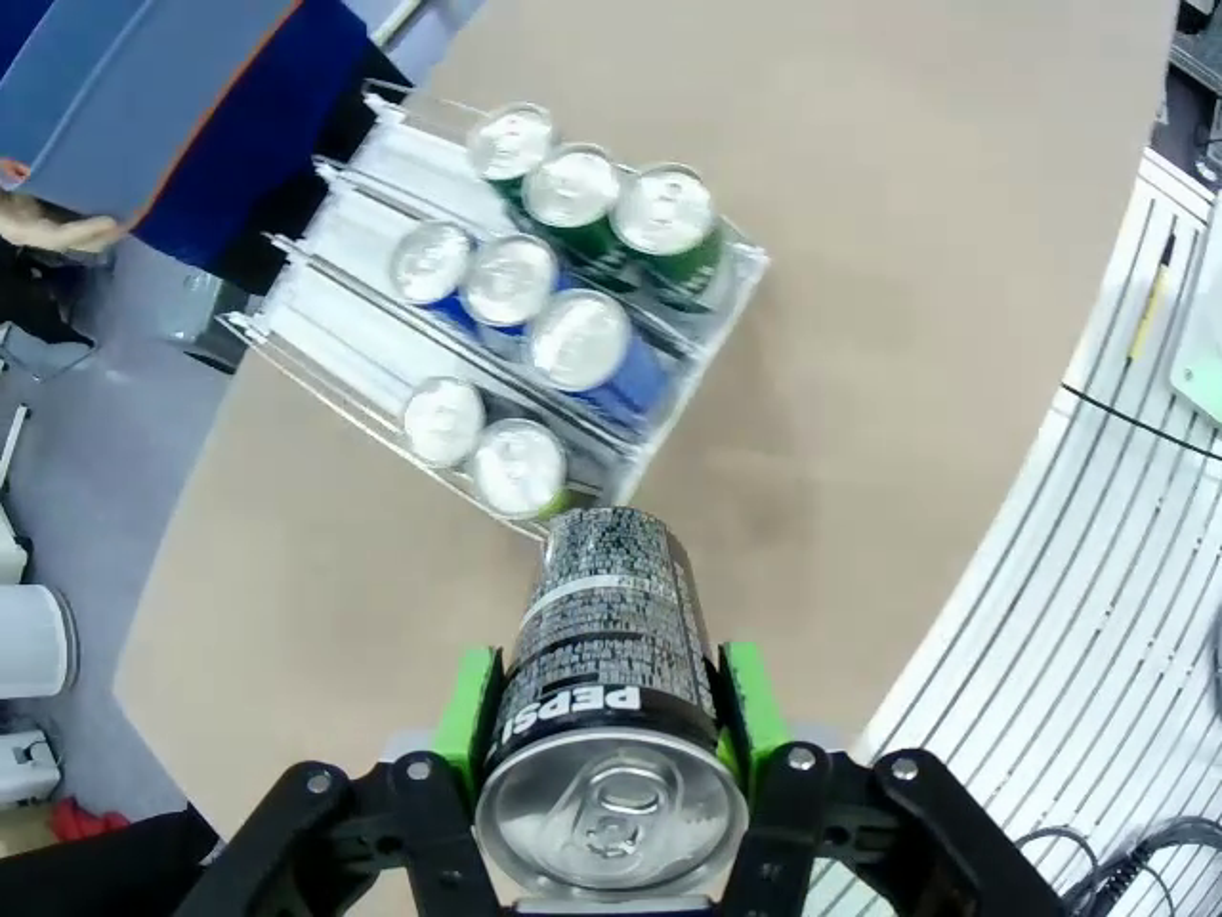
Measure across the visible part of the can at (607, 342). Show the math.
True size ≈ 4.6 cm
Opposite edges: (577, 396), (624, 312)
Apparent size = √((624 - 577)² + (396 - 312)²) = 96 px
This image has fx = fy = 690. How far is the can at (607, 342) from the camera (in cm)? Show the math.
Distance = focal length · true size / apparent size = 690 · 4.6 / 96 = 33.1 cm
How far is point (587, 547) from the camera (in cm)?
16.9
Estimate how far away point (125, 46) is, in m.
0.258
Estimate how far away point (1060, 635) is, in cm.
49.0
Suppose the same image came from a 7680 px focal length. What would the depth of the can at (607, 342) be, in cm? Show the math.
Distance = focal length · true size / apparent size = 7680 · 4.6 / 96 = 368.0 cm
